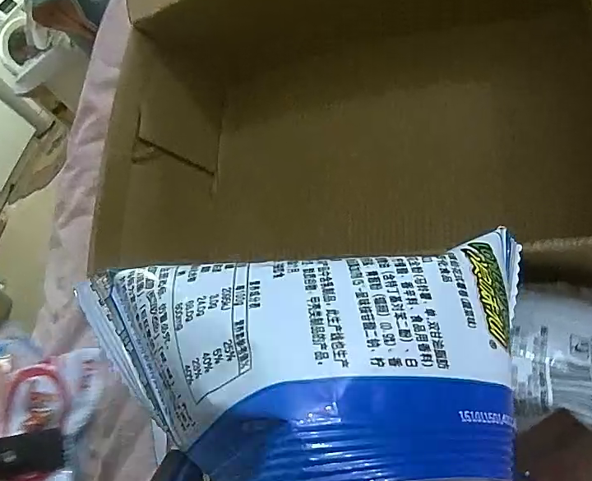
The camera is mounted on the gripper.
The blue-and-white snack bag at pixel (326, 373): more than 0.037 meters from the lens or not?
yes
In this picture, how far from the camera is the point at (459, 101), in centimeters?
28.9 centimeters
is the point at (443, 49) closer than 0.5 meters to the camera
yes
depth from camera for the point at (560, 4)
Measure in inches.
10.1 inches
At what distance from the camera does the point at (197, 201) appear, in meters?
0.364 meters
